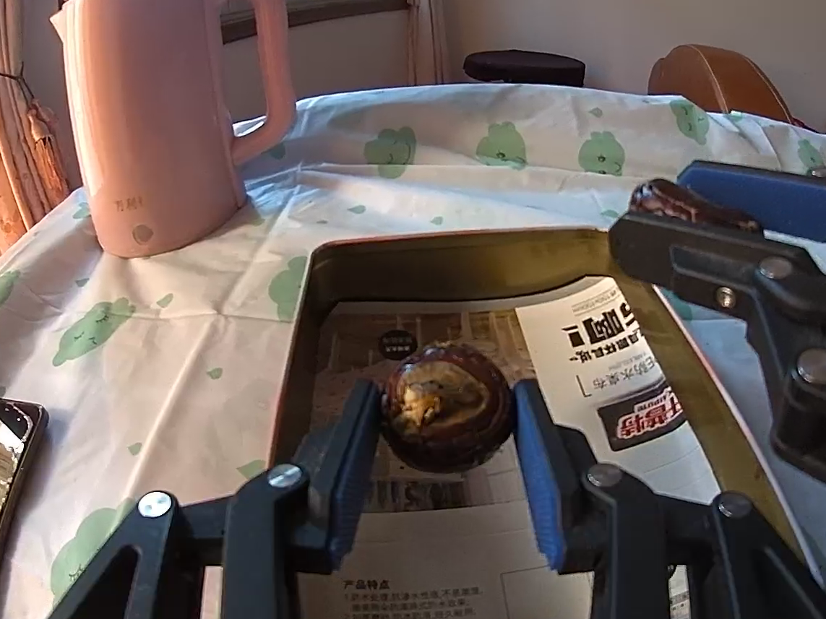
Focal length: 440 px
[request] Suppose both were swapped for identical balls at the same spots. Which ball would appear larger, the pink kettle or the dark round fruit at (x=447, y=404)?
a. the dark round fruit
b. the pink kettle
[reply] a
[request] Drag the pink kettle horizontally toward the nearest side edge of the frame. Which of its sides is at the back, right or left?
a. left
b. right
[reply] b
[request] In OpenGL-style texture coordinates with v = 0 at the bottom of the image, which has the smaller v, the dark round fruit at (x=447, y=404) or the pink kettle?
a. the dark round fruit
b. the pink kettle
[reply] a
[request] In the camera's view, should the gripper head right or left to get from the dark round fruit at (x=447, y=404) to the pink kettle?
a. left
b. right
[reply] a
[request] Would the dark round fruit at (x=447, y=404) need a longer hook than the pink kettle to pull it in to the camera?
a. no
b. yes
[reply] a
[request] If a horizontal line swept down the image from its top edge, which would it touch first, the pink kettle or the dark round fruit at (x=447, y=404)?
a. the pink kettle
b. the dark round fruit
[reply] a
